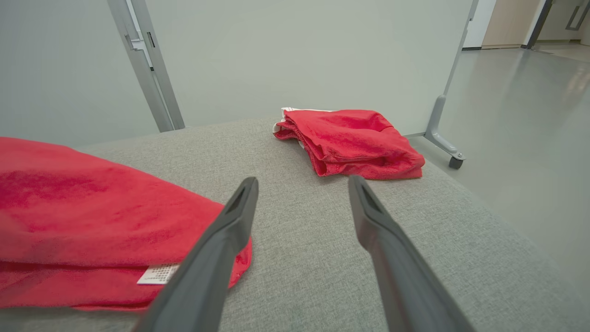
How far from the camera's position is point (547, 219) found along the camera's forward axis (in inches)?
27.11

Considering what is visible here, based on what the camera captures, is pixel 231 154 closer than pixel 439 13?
Yes

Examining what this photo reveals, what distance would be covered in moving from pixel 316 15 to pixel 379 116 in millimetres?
437

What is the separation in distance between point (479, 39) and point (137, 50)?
3588mm

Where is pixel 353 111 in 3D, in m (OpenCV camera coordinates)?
(0.091, -0.081, 0.349)

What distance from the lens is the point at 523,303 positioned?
163 millimetres

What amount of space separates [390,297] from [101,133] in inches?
32.16

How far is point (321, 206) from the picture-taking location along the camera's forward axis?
0.242 m

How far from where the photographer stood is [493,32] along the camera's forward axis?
2.645 meters

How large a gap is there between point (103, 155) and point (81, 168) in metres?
0.138

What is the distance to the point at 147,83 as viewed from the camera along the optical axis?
60.8 centimetres

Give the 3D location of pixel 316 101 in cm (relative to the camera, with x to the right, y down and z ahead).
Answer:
(7.4, -20.9, 75.9)

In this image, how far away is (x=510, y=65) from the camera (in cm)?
216.2

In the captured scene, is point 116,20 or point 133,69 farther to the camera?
point 133,69

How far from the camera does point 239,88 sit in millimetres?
678

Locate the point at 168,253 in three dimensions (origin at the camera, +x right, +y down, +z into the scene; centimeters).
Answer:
(-9.8, 7.0, 17.6)

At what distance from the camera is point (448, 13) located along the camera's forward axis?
0.693 meters

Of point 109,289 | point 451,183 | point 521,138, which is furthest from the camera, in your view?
point 521,138

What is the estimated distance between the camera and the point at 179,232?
0.192 metres

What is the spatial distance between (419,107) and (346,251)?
2.790 ft

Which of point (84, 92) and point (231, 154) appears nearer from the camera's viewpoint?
point (231, 154)

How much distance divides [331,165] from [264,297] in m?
0.148

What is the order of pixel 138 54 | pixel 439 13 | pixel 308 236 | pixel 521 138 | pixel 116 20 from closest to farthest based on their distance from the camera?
1. pixel 308 236
2. pixel 116 20
3. pixel 138 54
4. pixel 439 13
5. pixel 521 138
